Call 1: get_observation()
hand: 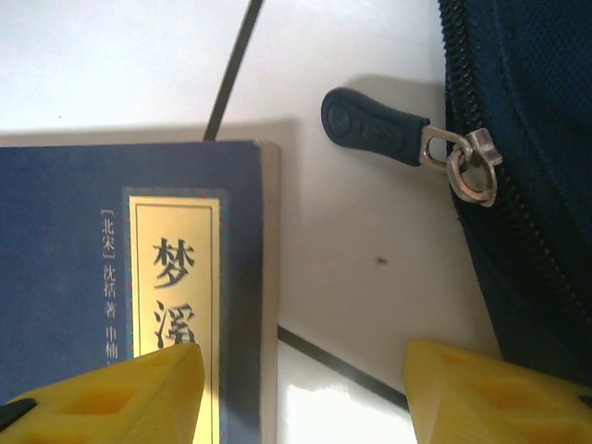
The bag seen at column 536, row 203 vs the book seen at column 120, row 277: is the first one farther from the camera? No.
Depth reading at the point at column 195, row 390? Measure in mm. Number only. 87
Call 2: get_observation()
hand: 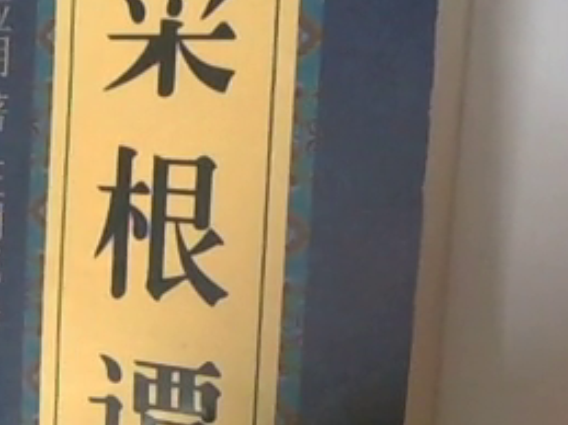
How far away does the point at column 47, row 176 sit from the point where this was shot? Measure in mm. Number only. 100
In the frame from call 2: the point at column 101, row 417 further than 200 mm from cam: No.
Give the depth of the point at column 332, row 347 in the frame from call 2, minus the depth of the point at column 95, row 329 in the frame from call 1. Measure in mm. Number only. -28
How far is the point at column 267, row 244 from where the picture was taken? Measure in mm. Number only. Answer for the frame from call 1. 94
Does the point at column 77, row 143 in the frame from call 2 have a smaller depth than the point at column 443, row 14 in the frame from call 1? No.
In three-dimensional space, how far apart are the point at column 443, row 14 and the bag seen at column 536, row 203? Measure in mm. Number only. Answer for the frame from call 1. 45
